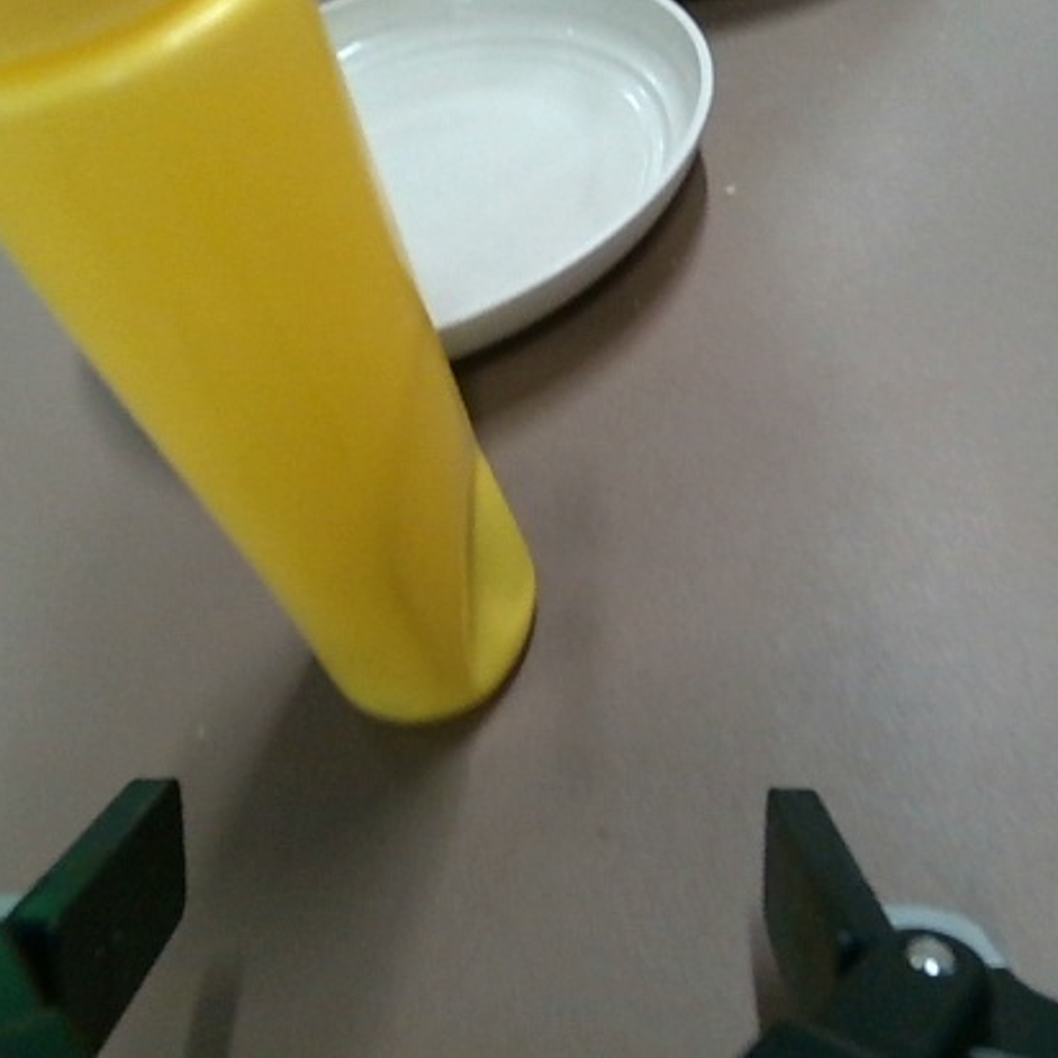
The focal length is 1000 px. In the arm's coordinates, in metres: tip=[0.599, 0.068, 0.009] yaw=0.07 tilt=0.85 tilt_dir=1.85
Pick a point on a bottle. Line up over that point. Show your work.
Bottle: pixel (116, 70)
Spot straight below the gripper: (507, 839)
Gap right in the image: about -0.006 m
Gap up in the image: about 0.033 m
Image right, in the arm's axes = (cos(yaw), sin(yaw)) = (cos(0.07), sin(0.07)) = (0.998, 0.070)
Image up, in the arm's axes = (-sin(yaw), cos(yaw)) = (-0.070, 0.998)
Move = gap right * image right + gap up * image up = -0.006 * (0.998, 0.070) + 0.033 * (-0.070, 0.998) = (-0.008, 0.033) m
Target = tip + move = (0.599, 0.068) + (-0.008, 0.033) = (0.591, 0.101) m
Length of the move = sqrt((-0.008)^2 + 0.033^2) = 0.034 m
Lined up to begin with (within 0.02 m)? 0.034 >= 0.02, so no
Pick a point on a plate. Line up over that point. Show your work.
Plate: pixel (532, 96)
Spot straight below the gripper: (507, 839)
Gap right in the image: about 0.008 m
Gap up in the image: about 0.233 m
Image right, in the arm's axes = (cos(yaw), sin(yaw)) = (cos(0.07), sin(0.07)) = (0.998, 0.070)
Image up, in the arm's axes = (-sin(yaw), cos(yaw)) = (-0.070, 0.998)
Move = gap right * image right + gap up * image up = 0.008 * (0.998, 0.070) + 0.233 * (-0.070, 0.998) = (-0.008, 0.233) m
Target = tip + move = (0.599, 0.068) + (-0.008, 0.233) = (0.591, 0.301) m
Length of the move = sqrt((-0.008)^2 + 0.233^2) = 0.233 m
Lined up to begin with (within 0.02 m)? 0.233 >= 0.02, so no
